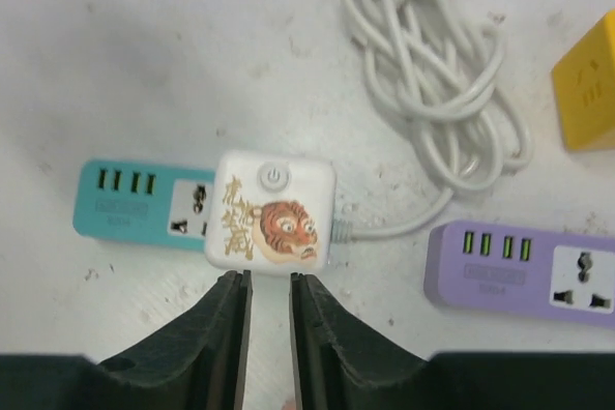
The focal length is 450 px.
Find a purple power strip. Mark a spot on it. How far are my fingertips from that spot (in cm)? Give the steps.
Where the fingertips would meet: at (268, 282), depth ≈ 14.9 cm
Purple power strip: at (592, 280), depth ≈ 24.5 cm
Ahead = object depth − fingertip depth = 24.5 − 14.9 = 9.6 cm
Right of the fingertips ≈ 17.7 cm
Down from the fingertips ≈ 1.1 cm
Distance = √(ahead² + right² + down²) = √(9.6² + 17.7² + 1.1²) = 20.2 cm
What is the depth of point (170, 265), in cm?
29.9
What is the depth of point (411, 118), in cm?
29.3
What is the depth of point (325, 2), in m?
0.308
